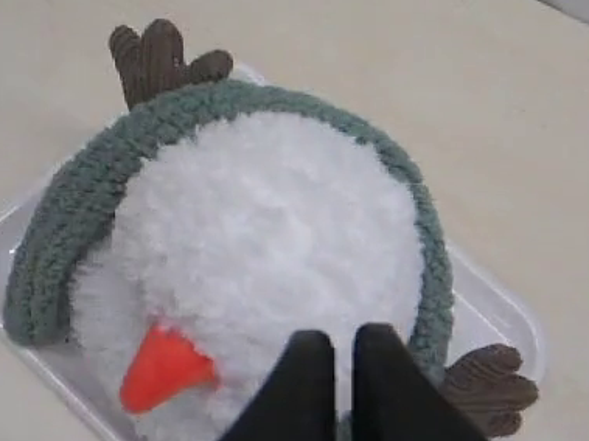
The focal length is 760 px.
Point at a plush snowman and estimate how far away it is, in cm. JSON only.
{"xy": [236, 216], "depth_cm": 22.0}
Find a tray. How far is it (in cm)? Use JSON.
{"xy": [491, 314], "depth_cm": 42.3}
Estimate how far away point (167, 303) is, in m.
0.23
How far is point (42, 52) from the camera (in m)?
0.44
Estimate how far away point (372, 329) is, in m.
0.12
